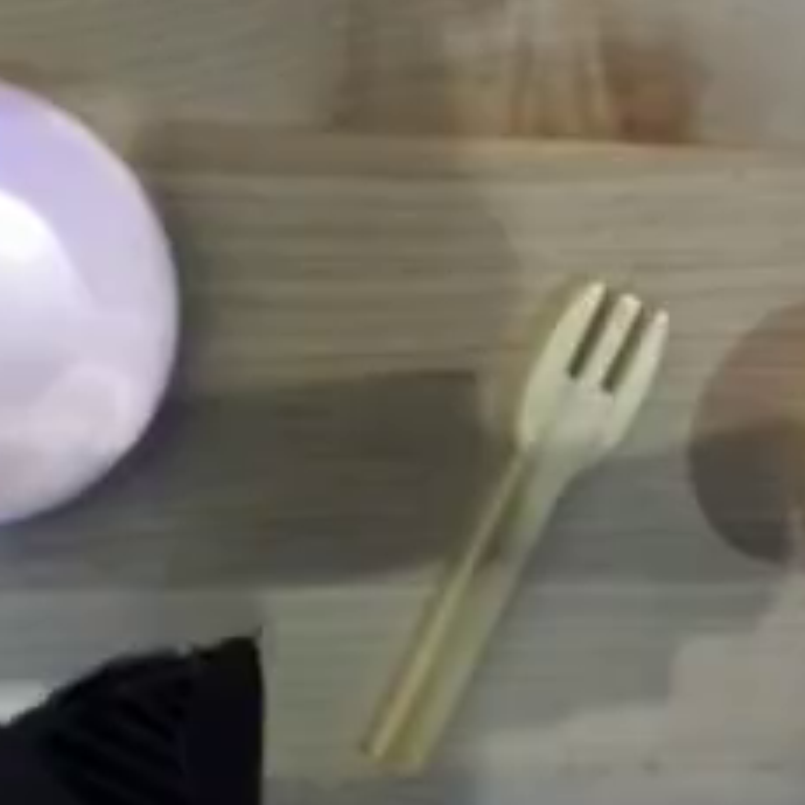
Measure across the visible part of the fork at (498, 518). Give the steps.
Physical size ≈ 11.2 cm
Opposite edges: (360, 746), (635, 295)
Size in pixels = sqrt((635 - 360)^2 + (746 - 295)^2) = 528 px
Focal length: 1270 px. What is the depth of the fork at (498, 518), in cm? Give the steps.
Distance = focal length * physical size / size in pixels = 1270 * 11.2 / 528 = 26.9 cm
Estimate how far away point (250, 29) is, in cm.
23.0
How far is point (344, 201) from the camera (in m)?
0.244
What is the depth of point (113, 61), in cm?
22.8
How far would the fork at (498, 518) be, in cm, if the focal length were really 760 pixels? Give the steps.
Distance = focal length * physical size / size in pixels = 760 * 11.2 / 528 = 16.1 cm
